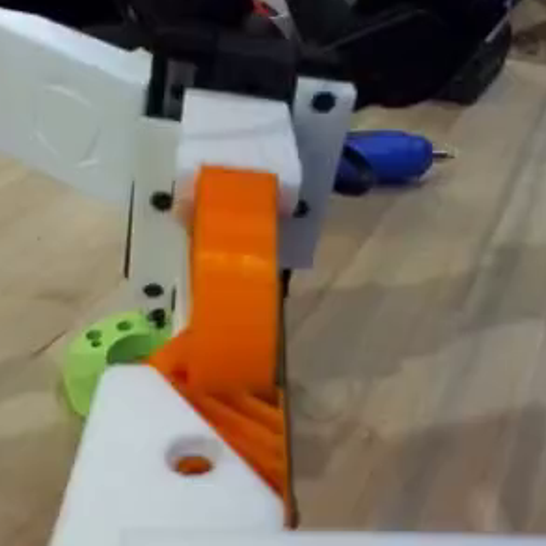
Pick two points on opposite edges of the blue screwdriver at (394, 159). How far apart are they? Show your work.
Real span ≈ 4.7 cm
Endpoints: (394, 131), (394, 185)
Span in pixels = 185 − 131 = 54 px
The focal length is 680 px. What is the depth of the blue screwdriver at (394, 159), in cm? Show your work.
Distance = focal length × real span ÷ span in pixels = 680 × 4.7 ÷ 54 = 59.2 cm
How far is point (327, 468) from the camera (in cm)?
36.1
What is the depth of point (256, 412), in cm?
15.2
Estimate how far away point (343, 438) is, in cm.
37.8
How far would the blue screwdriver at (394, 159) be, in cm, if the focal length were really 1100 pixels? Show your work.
Distance = focal length × real span ÷ span in pixels = 1100 × 4.7 ÷ 54 = 95.7 cm
